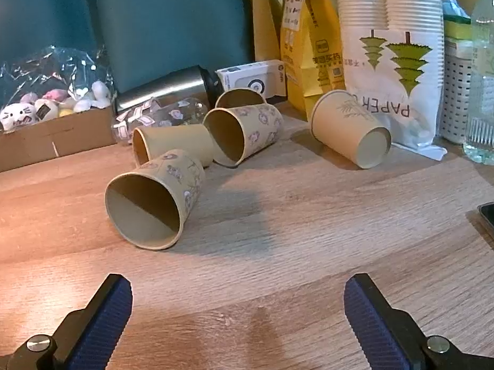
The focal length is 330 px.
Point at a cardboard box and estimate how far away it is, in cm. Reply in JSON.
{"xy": [81, 131], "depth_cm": 48.1}
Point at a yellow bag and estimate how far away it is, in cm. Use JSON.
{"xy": [311, 57], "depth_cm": 44.7}
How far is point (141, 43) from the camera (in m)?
0.504
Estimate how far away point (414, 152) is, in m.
0.363
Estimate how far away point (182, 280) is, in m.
0.240
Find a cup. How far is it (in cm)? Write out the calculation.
Location: (149, 203)
Edge pixels: (113, 226), (202, 181)
Size in the image = sqrt((202 - 113)**2 + (226 - 181)**2) = 100 px
True size ~ 9.0 cm
Distance from the camera = focal length * true size / size in the image = 330 * 9.0 / 100 = 29.7 cm
